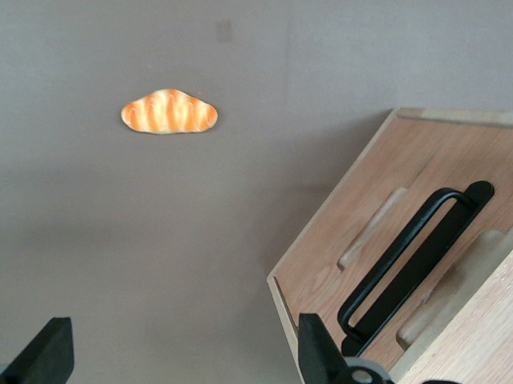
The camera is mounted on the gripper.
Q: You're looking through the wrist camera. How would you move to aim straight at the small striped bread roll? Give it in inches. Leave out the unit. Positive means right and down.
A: (-1.7, -3.2)
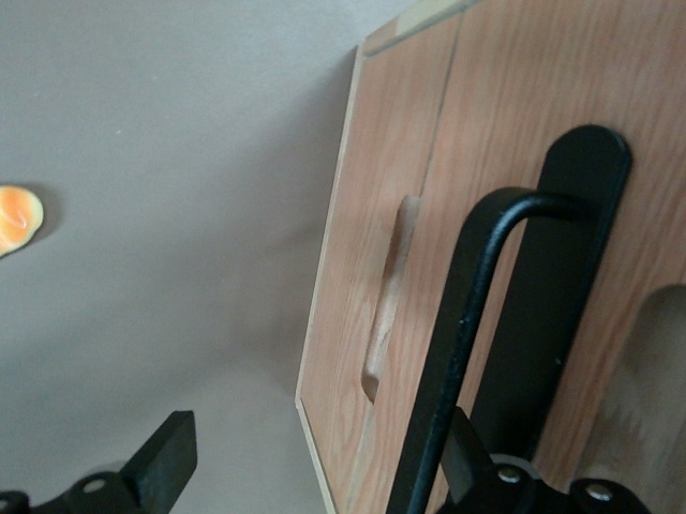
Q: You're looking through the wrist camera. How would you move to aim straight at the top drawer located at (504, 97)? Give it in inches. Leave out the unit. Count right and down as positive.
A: (2.9, -4.5)
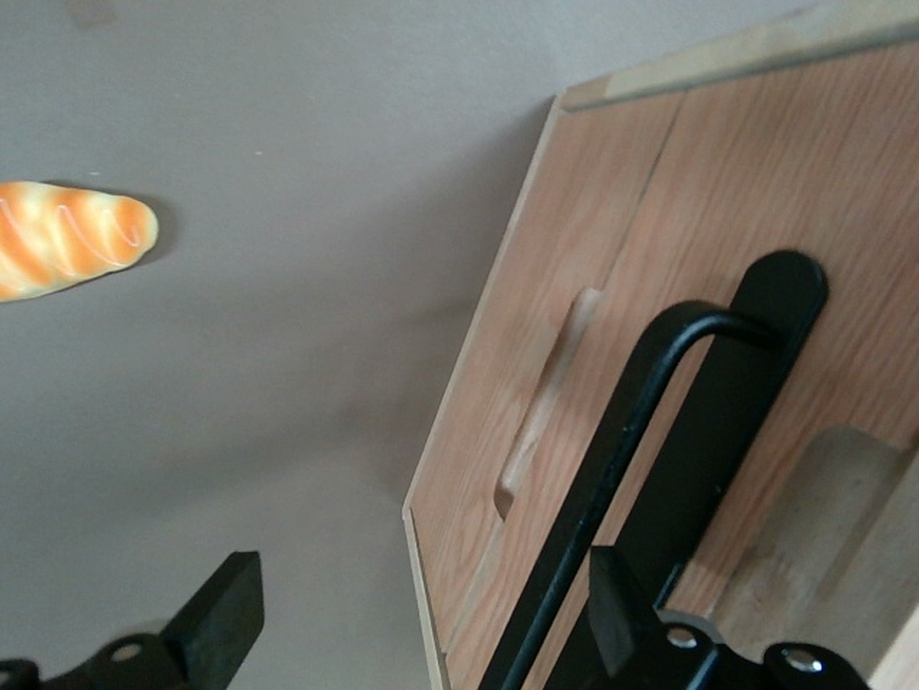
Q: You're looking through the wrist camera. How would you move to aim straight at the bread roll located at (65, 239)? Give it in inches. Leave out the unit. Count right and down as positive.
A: (-8.3, -3.6)
